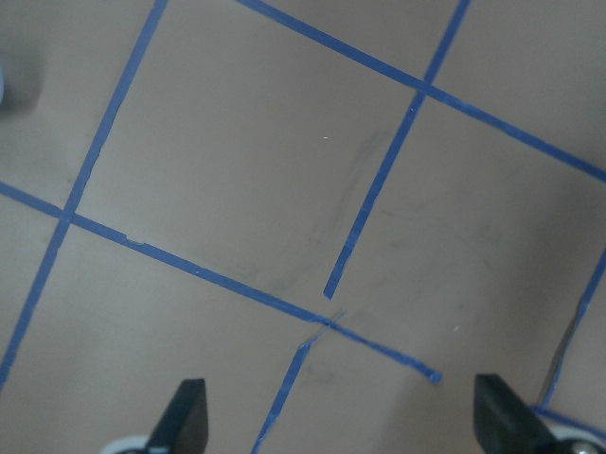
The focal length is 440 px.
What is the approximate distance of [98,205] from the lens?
42.1 cm

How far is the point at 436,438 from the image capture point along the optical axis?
45.7 cm

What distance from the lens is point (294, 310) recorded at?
43.9 centimetres

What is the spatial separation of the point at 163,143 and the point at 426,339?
1.071 ft

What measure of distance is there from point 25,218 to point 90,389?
0.18 meters

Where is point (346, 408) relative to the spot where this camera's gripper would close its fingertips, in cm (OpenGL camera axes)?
(2.8, -13.0, -29.0)

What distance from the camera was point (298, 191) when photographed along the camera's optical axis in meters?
0.43

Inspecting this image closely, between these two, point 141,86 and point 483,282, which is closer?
point 141,86

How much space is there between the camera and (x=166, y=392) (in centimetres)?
44.0

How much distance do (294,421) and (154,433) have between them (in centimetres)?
36.9

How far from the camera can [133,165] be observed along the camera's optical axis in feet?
1.38

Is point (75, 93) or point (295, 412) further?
point (295, 412)

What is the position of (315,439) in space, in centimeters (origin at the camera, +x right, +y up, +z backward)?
(0.7, -22.2, -45.1)

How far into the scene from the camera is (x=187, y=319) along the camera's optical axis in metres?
0.43

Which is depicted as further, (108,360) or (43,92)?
(108,360)

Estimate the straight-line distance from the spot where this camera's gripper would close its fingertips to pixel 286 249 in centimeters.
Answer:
27.9

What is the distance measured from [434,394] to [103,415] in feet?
1.10

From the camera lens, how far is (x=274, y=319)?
43.9 centimetres

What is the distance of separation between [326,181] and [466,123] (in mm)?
150

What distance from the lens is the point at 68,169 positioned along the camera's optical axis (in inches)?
16.38

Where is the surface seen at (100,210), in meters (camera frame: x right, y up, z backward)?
(-0.200, 0.013, -0.422)

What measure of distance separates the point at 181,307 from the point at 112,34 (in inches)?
10.56

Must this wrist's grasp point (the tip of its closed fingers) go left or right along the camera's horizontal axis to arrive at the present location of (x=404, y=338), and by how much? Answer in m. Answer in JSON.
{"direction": "right", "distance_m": 0.087}

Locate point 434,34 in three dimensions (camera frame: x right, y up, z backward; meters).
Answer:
(0.122, 0.184, -0.424)

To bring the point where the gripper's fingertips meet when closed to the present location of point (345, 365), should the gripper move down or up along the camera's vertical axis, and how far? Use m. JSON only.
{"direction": "down", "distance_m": 0.084}
